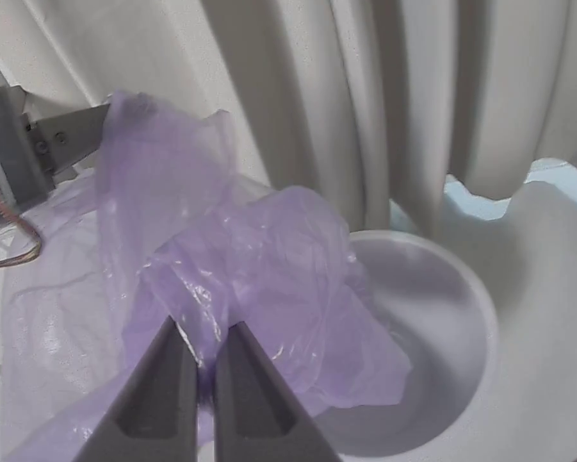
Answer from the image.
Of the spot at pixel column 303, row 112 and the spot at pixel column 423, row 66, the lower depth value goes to the spot at pixel column 423, row 66.
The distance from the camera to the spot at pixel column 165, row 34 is 0.381 m.
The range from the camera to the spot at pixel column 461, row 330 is 0.363 m.
